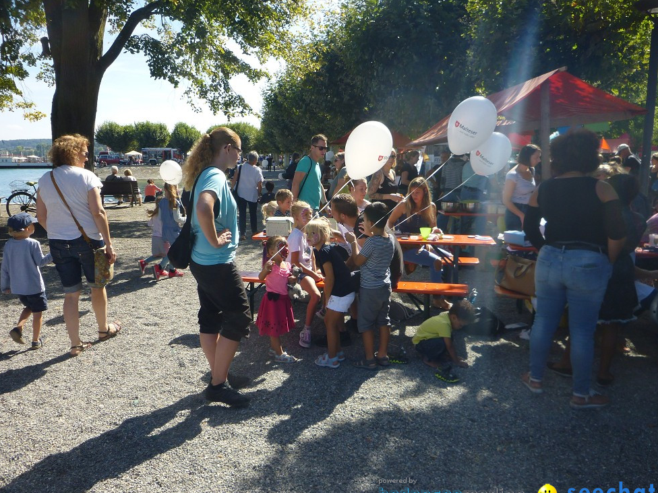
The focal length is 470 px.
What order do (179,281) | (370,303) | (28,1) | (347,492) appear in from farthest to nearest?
(28,1) → (179,281) → (370,303) → (347,492)

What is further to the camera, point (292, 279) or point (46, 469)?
point (292, 279)

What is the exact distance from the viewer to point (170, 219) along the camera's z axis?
23.5ft

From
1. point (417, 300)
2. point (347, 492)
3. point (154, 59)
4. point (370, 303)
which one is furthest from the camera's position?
point (154, 59)

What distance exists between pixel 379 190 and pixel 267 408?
460 cm

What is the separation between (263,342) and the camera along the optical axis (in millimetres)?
4603

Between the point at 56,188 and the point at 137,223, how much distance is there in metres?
9.45

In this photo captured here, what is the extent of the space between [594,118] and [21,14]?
10.6m

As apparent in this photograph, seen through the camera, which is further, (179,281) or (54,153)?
(179,281)

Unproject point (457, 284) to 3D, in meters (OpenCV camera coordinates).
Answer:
(1.35, 0.40, 4.95)

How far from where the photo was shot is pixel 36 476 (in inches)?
104

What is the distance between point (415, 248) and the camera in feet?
18.2

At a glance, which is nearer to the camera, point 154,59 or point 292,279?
point 292,279

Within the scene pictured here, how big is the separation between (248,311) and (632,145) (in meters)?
35.2

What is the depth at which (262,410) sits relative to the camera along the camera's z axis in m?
3.31

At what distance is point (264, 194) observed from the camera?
13.6 meters

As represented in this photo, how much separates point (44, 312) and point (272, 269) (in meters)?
3.14

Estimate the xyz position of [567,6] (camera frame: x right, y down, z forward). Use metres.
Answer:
(5.73, -5.79, 11.18)

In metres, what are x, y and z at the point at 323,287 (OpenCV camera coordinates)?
(-0.06, 0.43, 4.83)

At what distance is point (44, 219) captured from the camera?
405 cm

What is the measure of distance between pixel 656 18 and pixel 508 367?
6812mm

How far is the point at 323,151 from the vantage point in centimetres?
556

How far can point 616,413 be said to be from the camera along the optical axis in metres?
3.19
